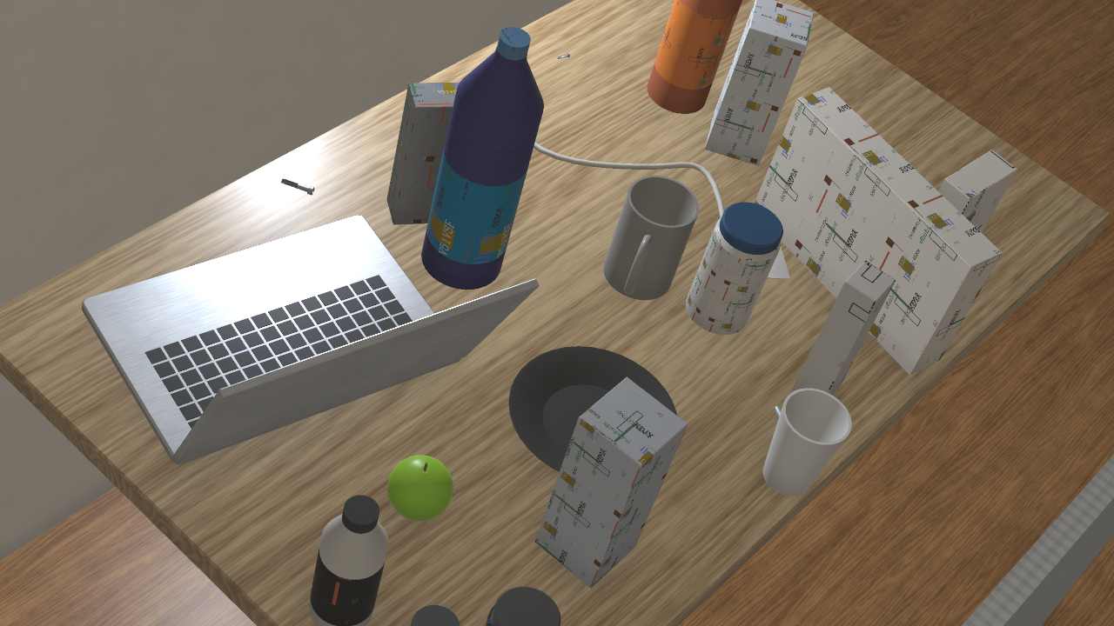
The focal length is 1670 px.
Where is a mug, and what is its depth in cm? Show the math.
Position in the image: (647, 243)
Edge pixels: (631, 297), (670, 178)
Size in the image = sqrt((670 - 631)^2 + (297 - 178)^2) = 125 px
Physical size ≈ 13.8 cm
Distance from the camera = focal length * physical size / size in the image = 1670 * 13.8 / 125 = 184.4 cm
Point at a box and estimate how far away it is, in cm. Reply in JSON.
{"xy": [845, 329], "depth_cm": 169.5}
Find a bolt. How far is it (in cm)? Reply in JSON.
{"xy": [298, 186], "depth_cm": 182.7}
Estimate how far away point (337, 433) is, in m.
1.623
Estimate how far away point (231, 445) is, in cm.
158.5
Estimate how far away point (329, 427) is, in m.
1.626
